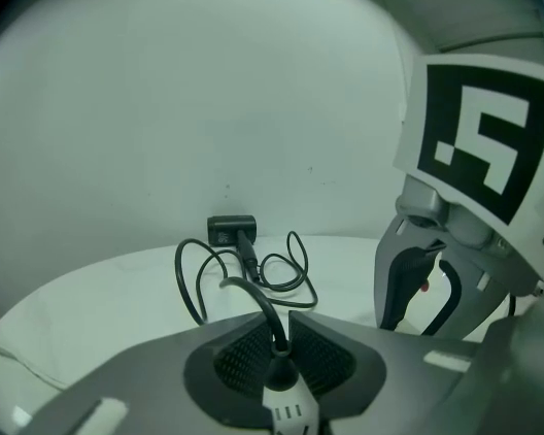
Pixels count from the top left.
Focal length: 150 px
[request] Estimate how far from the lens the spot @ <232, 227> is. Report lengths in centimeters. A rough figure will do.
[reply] 36 cm
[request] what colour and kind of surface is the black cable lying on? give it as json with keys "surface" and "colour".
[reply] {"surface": "tabletop", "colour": "white"}
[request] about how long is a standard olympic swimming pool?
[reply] an olympic swimming pool is 50 metres long.
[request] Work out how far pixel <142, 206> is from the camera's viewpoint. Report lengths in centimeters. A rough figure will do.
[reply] 35 cm
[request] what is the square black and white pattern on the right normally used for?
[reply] it's a marker that a camera can spot to work out position and orientation.
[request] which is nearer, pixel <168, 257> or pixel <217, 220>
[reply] Pixel <168, 257>
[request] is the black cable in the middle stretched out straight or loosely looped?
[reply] it's loosely looped, with several bends in it.
